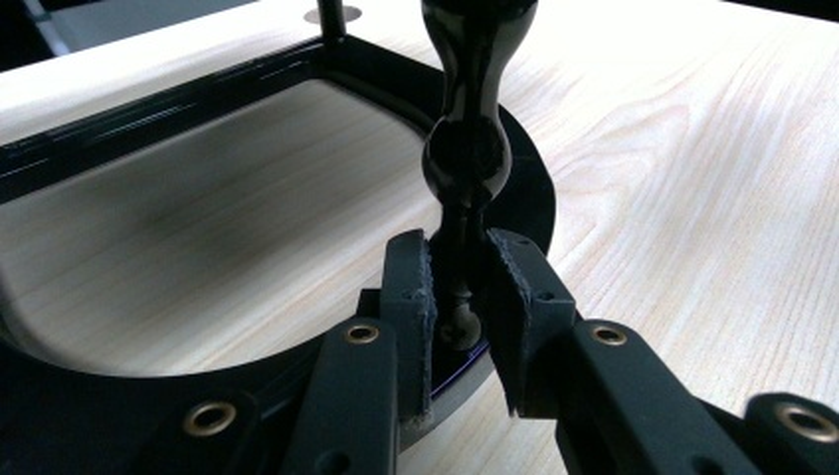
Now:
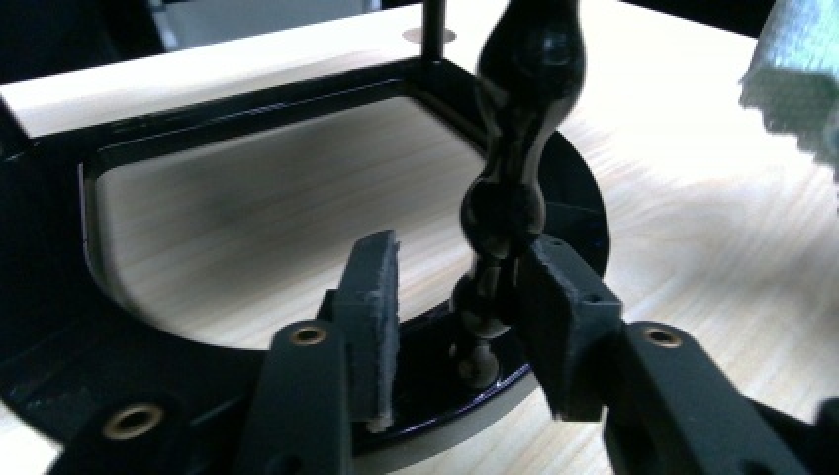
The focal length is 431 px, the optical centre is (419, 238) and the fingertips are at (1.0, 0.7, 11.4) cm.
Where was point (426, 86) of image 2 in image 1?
[334, 65]
